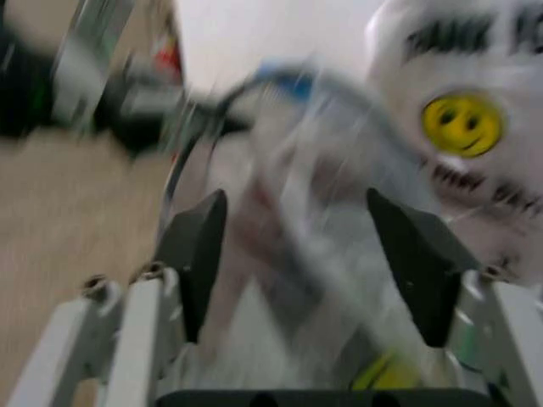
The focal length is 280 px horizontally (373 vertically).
In the real world, how long is the yellow smiley located at column 462, row 124?
around 10.3 cm
i need the depth for the yellow smiley located at column 462, row 124
around 36.8 cm
